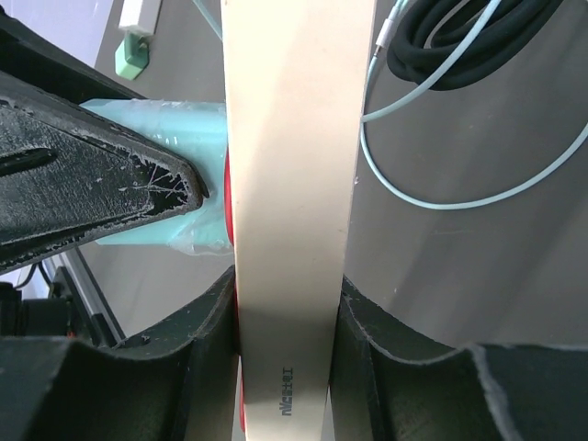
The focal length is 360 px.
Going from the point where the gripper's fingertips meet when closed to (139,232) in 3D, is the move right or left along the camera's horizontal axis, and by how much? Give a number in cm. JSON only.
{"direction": "left", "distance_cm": 4.1}

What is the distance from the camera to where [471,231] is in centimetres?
19.9

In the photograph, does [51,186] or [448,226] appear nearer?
[51,186]

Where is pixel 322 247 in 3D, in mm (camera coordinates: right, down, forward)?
(7, 6, 90)

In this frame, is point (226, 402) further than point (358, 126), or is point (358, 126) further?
point (226, 402)

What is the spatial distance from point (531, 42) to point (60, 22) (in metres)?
0.721

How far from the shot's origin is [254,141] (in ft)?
0.254

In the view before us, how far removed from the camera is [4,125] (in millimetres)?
81

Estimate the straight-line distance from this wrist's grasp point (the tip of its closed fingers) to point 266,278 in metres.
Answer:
0.055

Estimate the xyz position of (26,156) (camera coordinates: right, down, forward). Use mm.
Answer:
(-63, -16, 84)

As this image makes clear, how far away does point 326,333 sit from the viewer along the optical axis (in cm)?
10.4

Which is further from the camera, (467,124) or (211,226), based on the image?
(467,124)

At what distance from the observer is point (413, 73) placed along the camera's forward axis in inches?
5.88

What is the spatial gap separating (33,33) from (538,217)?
225mm

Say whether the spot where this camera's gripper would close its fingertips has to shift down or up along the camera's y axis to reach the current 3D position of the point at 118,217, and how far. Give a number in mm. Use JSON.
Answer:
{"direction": "up", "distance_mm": 22}

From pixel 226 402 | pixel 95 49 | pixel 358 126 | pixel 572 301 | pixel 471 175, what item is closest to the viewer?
pixel 358 126

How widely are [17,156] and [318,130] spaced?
7.1cm

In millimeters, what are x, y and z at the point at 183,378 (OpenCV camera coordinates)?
(-19, 26, 61)

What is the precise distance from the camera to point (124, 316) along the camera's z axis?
1.493 ft

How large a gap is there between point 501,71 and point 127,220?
208 mm

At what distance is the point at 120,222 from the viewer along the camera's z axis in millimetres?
94

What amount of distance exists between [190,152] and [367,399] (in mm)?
72

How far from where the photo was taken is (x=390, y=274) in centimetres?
22.8

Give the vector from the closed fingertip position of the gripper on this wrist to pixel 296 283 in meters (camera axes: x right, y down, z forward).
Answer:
(0.004, -0.004, -0.054)

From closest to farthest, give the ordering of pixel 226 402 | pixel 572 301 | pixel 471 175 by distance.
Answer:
pixel 226 402 < pixel 572 301 < pixel 471 175

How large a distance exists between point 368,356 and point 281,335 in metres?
0.043

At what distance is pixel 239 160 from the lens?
8.0 cm
